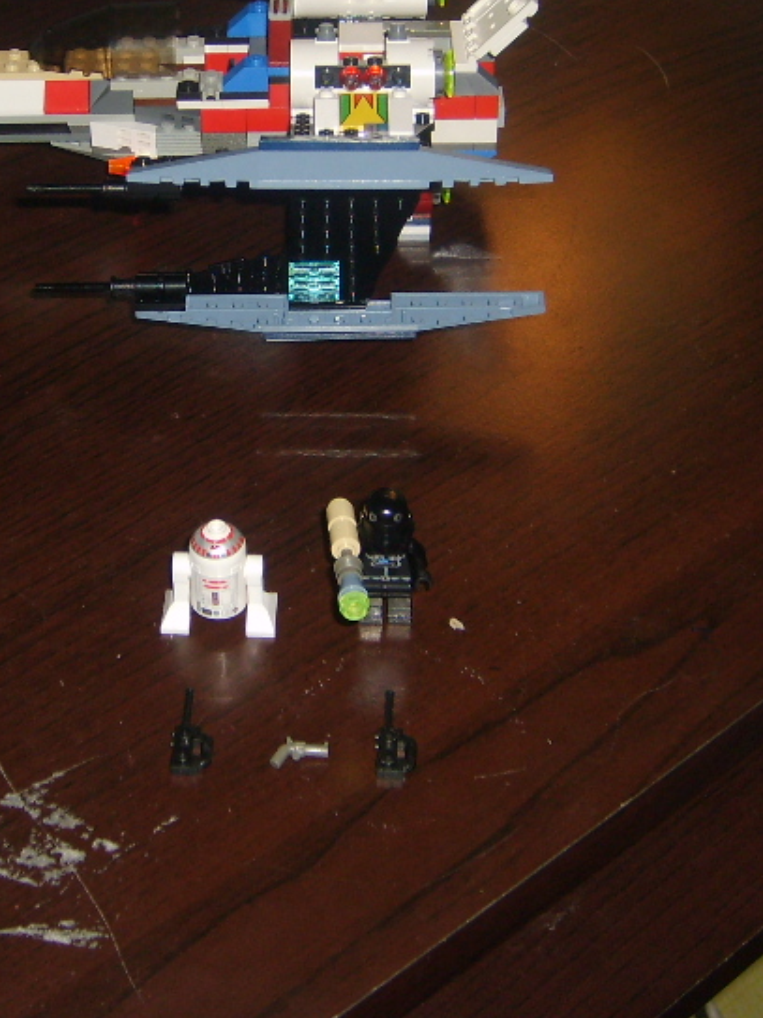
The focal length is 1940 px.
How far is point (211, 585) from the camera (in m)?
0.536
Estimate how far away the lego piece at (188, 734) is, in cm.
51.9
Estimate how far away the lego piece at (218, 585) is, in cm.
54.4
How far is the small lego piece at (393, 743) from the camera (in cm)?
51.7
